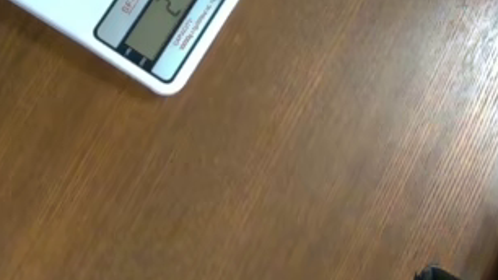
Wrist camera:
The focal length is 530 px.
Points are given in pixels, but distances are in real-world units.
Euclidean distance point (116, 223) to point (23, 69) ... 11.3 cm
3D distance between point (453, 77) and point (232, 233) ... 17.4 cm
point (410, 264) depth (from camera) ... 34.3 cm
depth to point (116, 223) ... 31.5 cm
